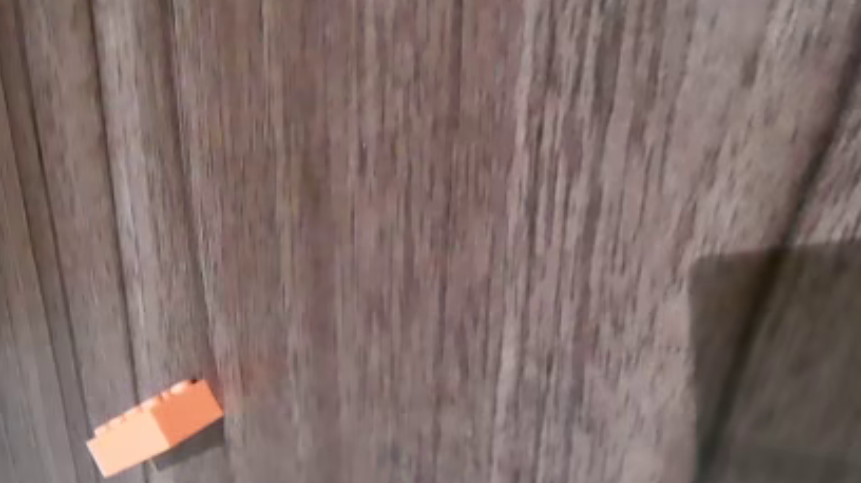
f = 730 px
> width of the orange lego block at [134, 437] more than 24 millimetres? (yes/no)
no
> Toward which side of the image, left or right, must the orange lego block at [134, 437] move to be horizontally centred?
right
